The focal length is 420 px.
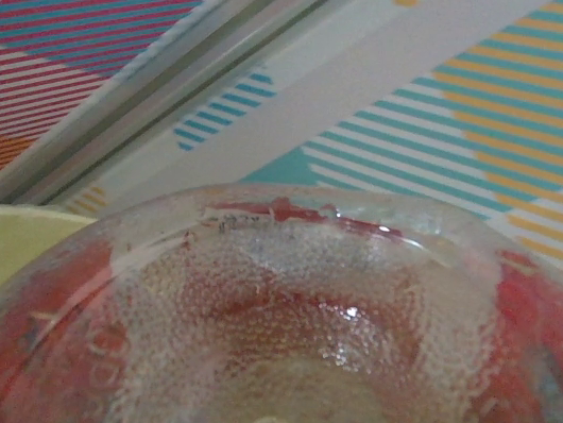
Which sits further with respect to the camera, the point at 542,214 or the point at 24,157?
the point at 24,157

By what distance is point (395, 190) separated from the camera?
0.24 meters

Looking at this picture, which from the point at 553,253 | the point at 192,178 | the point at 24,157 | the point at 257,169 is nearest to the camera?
the point at 553,253

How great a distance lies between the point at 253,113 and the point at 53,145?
161mm

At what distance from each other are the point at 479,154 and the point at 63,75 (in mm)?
252

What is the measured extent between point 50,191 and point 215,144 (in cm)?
15.6

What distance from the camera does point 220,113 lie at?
0.959 feet

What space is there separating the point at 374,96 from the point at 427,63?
0.03m

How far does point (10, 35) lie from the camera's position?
21.1 centimetres

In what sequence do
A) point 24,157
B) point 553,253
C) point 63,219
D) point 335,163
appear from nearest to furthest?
point 63,219, point 553,253, point 335,163, point 24,157

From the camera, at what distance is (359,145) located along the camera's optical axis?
0.827 feet

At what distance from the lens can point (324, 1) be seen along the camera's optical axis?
241 millimetres

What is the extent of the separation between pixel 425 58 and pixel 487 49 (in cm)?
3.1

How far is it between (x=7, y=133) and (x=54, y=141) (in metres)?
0.03

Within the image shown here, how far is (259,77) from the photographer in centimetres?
27.7

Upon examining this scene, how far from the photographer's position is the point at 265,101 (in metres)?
0.28

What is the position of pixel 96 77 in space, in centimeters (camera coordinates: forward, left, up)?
(27.1, 12.2, 8.8)

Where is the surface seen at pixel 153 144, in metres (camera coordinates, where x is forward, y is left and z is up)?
(0.319, 0.098, 0.052)

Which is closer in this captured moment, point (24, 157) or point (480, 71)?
point (480, 71)

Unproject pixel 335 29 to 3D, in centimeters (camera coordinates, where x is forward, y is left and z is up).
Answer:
(25.4, -3.3, 11.2)

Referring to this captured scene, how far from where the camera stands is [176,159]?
311 mm

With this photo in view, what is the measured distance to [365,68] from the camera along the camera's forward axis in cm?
24.8

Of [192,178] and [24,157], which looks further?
[24,157]
